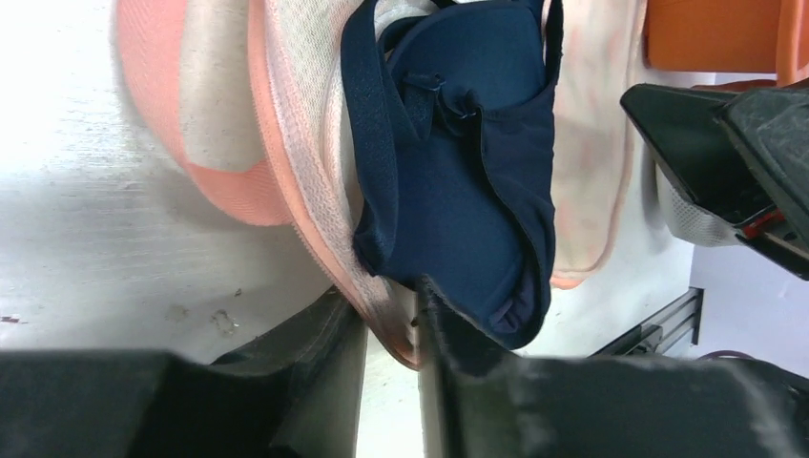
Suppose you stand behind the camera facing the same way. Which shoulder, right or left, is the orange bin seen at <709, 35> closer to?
right

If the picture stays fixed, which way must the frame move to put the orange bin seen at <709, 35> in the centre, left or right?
right

